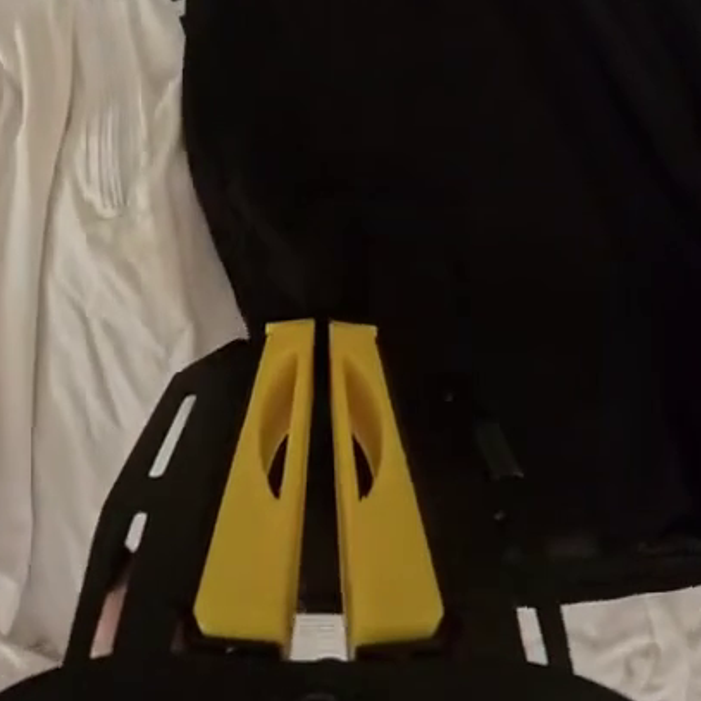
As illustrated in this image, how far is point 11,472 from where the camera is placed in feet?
0.771

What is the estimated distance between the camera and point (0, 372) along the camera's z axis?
0.783 ft

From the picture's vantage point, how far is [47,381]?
0.244m

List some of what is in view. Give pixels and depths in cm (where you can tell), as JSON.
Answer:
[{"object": "white shirt", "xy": [33, 317], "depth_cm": 24.0}, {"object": "black shorts", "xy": [531, 179]}]

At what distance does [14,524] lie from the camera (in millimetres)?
233

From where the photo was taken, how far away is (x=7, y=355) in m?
0.239
